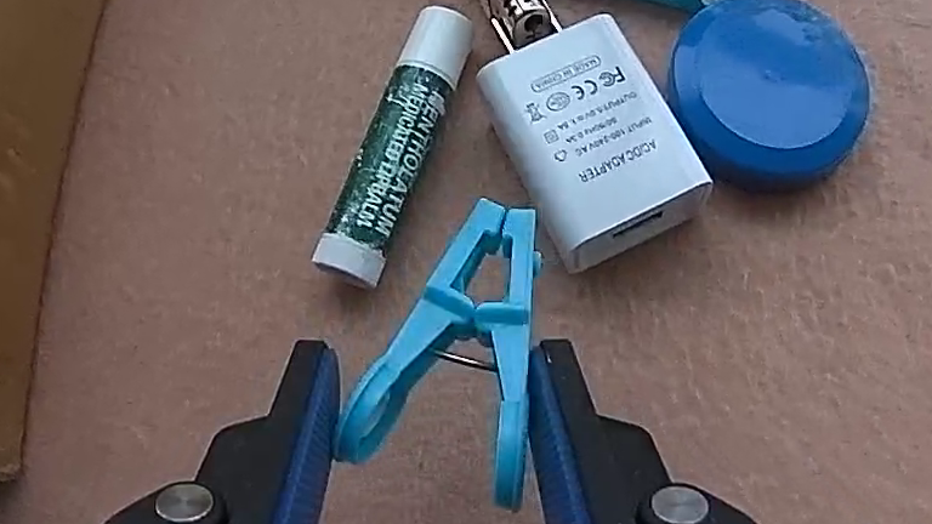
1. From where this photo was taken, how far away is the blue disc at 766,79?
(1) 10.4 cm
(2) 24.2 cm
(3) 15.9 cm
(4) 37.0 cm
3
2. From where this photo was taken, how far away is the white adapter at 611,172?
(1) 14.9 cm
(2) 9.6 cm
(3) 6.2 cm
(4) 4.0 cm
1
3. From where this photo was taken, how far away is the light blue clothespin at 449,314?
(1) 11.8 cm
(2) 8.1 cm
1
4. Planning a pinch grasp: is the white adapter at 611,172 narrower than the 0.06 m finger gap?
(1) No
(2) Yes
2
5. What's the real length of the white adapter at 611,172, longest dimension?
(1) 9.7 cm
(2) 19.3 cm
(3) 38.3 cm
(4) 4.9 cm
4
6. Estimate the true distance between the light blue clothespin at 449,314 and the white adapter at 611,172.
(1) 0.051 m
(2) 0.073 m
1
